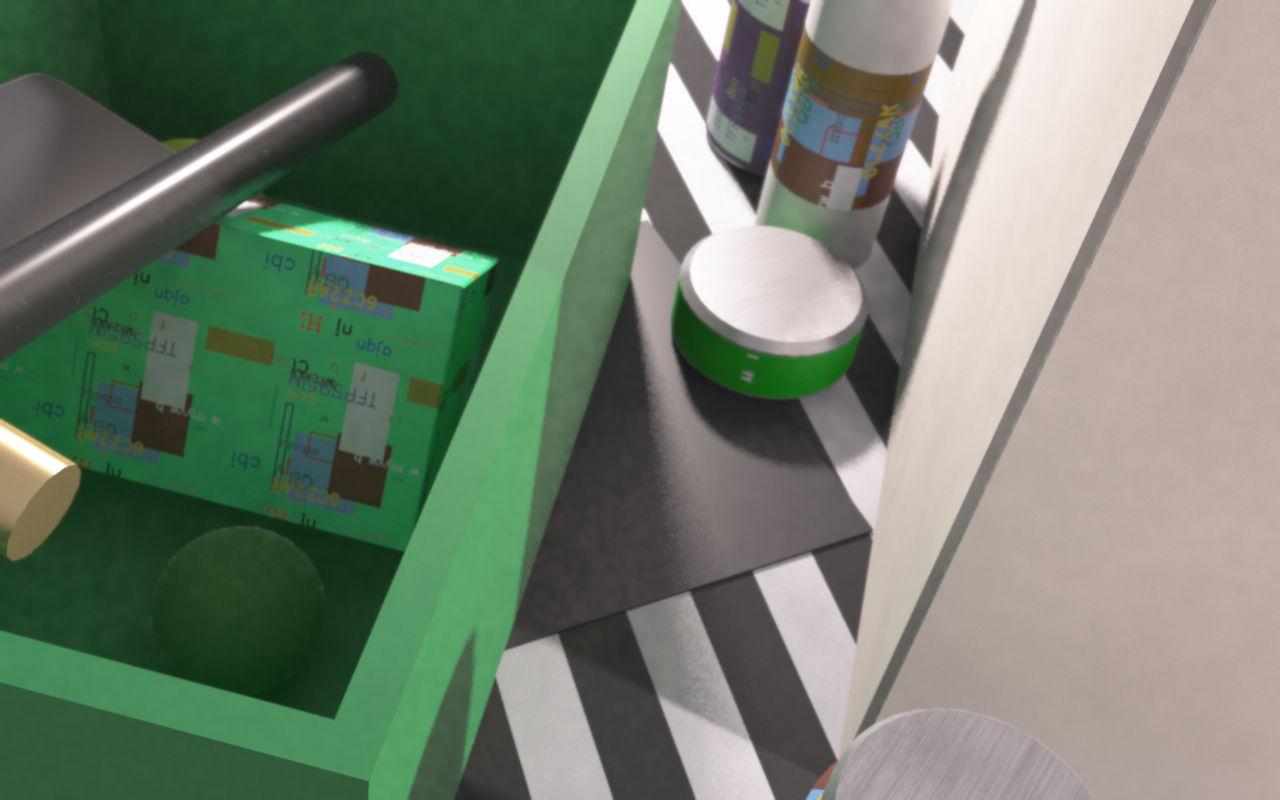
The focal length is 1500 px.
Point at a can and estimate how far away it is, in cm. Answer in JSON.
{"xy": [768, 312], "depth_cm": 64.7}
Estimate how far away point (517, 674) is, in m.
0.544
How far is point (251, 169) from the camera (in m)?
0.497
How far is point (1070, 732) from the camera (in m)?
0.480
